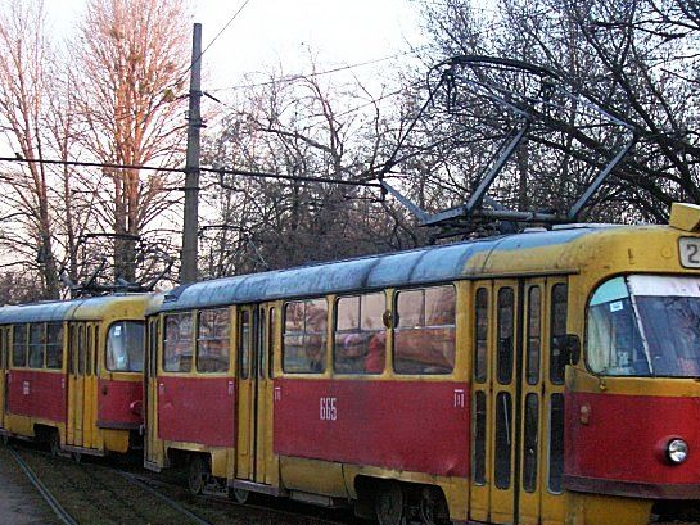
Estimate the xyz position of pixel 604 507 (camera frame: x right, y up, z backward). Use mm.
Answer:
(1949, -1880, -9215)

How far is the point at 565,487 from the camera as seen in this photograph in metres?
9.44

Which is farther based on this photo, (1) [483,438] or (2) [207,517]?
(2) [207,517]

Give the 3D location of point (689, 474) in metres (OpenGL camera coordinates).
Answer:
(2.55, -1.60, -9.03)

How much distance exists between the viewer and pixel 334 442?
13.0 m

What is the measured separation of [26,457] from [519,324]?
15616 mm

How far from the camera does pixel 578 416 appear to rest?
9.40m

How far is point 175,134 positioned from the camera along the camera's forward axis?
43.2m

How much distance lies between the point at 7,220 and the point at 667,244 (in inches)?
1435

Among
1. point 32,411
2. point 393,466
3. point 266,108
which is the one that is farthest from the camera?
point 266,108

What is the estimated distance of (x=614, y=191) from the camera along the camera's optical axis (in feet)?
69.6

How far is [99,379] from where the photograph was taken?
21.2 metres

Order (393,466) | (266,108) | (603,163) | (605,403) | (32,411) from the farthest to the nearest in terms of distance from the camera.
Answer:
(266,108), (32,411), (603,163), (393,466), (605,403)

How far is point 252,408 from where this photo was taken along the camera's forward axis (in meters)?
15.1

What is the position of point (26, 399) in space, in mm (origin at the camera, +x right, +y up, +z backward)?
(-6621, -2818, -25158)

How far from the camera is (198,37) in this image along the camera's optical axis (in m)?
23.8

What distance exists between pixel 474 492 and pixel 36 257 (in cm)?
3400

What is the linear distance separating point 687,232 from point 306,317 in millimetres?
5265

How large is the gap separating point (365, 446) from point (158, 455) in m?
6.48

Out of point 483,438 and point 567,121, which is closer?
point 483,438

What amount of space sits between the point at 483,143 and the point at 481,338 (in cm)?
1223

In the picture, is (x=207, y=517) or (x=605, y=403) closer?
(x=605, y=403)

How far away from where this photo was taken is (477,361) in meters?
10.6
